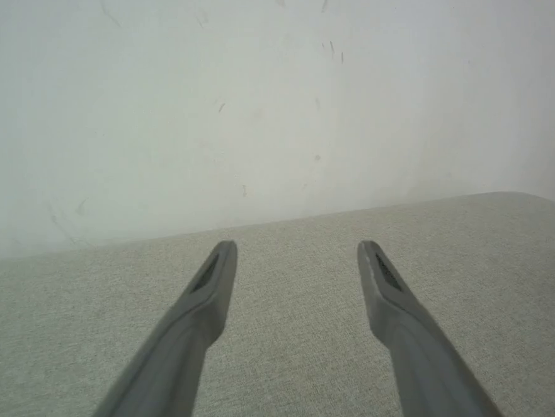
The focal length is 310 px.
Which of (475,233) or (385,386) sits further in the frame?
(475,233)

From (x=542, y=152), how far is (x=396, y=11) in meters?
0.54

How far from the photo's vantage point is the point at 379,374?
0.19m

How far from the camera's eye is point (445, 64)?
49.1cm

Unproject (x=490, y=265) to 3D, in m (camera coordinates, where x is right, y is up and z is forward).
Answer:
(0.209, -0.057, 0.285)

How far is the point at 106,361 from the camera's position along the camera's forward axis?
8.30 inches

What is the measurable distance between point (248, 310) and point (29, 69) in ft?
1.19

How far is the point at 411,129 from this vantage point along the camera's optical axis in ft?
1.76

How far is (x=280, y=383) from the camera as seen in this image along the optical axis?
191 millimetres

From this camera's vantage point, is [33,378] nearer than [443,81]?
Yes

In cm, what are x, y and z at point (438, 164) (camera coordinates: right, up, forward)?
(32.6, 8.8, 59.8)

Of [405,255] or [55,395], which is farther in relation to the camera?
[405,255]

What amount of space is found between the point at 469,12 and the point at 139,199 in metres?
0.59

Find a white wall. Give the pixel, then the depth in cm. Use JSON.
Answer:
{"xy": [221, 81], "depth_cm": 41.6}

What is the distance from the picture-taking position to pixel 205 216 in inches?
20.13

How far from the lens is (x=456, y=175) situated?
62.8 centimetres

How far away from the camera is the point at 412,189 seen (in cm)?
61.1

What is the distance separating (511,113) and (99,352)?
2.493 feet
